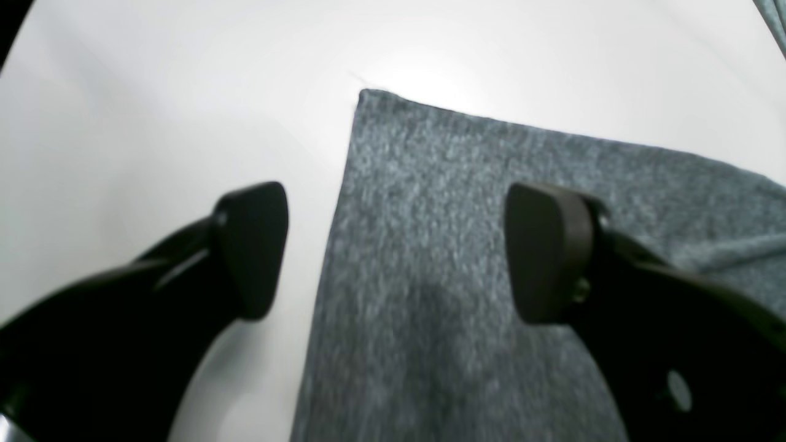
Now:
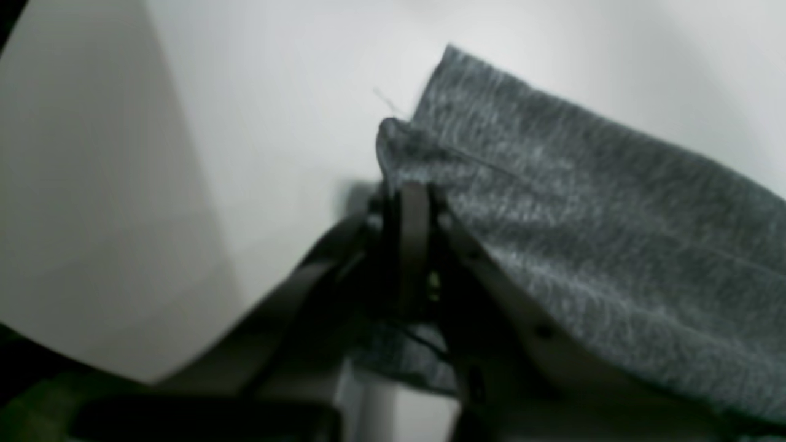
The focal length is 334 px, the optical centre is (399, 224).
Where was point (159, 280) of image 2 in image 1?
out of view
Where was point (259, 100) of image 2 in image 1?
out of view
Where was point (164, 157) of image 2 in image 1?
out of view
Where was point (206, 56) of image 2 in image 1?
out of view
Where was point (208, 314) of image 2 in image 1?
out of view
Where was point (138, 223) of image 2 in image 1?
out of view
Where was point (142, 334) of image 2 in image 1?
out of view
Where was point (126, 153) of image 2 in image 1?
out of view
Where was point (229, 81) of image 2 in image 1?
out of view
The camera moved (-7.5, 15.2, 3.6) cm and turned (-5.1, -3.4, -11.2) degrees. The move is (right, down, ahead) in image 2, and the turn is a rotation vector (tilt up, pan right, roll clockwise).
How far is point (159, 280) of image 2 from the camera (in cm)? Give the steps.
Match in image 1: out of view, so can't triangulate
Estimated depth ≈ 13.2 cm
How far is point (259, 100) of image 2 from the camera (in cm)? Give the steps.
Match in image 1: out of view, so can't triangulate
Estimated depth ≈ 13.7 cm
